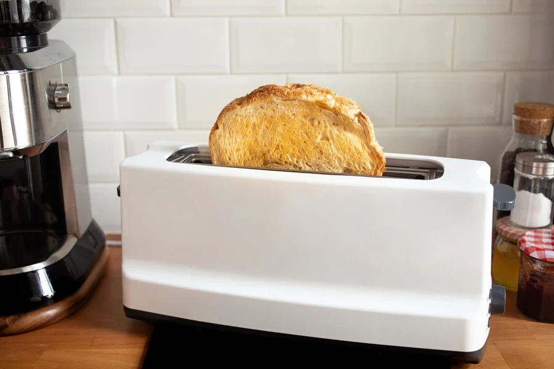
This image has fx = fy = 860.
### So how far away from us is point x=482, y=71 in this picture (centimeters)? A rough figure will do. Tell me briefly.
The depth of point x=482, y=71 is 109cm.

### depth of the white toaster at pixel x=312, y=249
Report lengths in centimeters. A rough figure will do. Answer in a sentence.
Relative to the camera, the white toaster at pixel x=312, y=249 sits at a depth of 83cm.

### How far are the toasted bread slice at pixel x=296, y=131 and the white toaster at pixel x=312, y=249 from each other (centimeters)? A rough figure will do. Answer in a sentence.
In the real scene, the toasted bread slice at pixel x=296, y=131 and the white toaster at pixel x=312, y=249 are separated by 13cm, point to point.

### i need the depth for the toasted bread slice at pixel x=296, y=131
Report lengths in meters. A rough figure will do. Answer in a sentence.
Looking through the camera, the toasted bread slice at pixel x=296, y=131 is about 0.89m away.

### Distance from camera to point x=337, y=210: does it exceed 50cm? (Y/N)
Y

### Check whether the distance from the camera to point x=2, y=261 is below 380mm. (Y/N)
N

